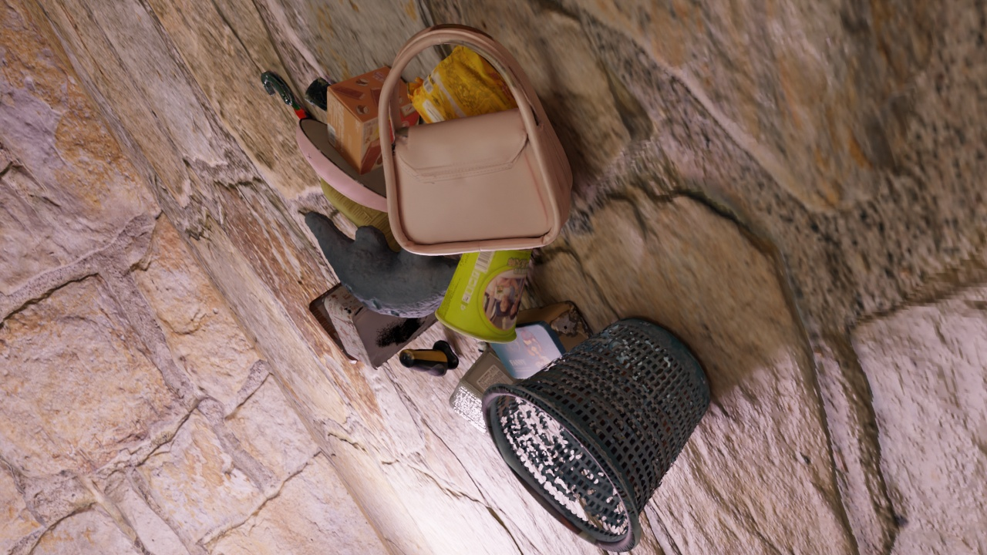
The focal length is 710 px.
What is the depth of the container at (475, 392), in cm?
114.9
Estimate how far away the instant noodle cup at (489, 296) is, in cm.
91.0
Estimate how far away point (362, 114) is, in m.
0.888
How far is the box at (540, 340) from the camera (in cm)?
98.3
